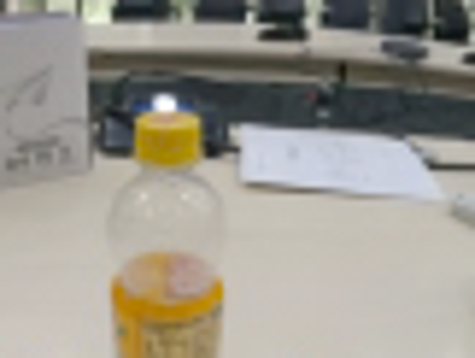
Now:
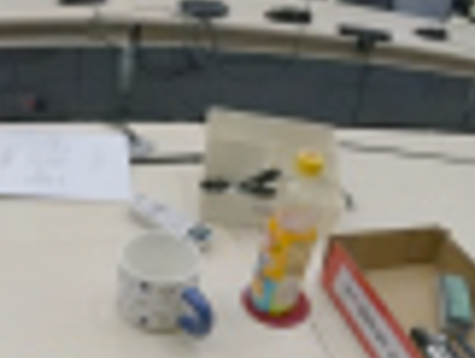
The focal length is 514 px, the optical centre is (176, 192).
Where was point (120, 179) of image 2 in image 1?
[423, 179]
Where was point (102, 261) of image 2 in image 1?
[446, 254]
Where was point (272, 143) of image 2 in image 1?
out of view
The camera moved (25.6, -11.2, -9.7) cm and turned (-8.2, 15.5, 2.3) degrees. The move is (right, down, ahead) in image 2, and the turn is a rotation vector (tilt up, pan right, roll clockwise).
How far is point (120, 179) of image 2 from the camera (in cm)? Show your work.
In image 1: (423, 179)
Lens distortion: too large to triangulate
Estimated depth ≈ 85.8 cm
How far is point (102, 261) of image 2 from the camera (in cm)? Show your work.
In image 1: (446, 254)
Lens distortion: too large to triangulate
Estimated depth ≈ 68.7 cm
